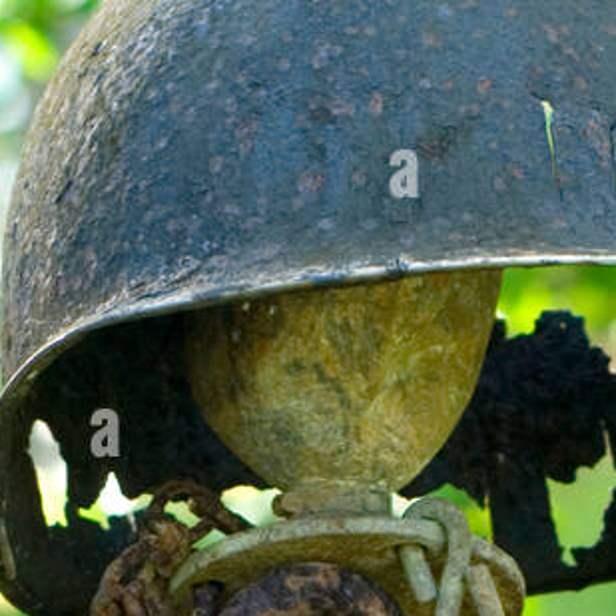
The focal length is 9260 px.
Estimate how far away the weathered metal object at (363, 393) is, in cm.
241.3
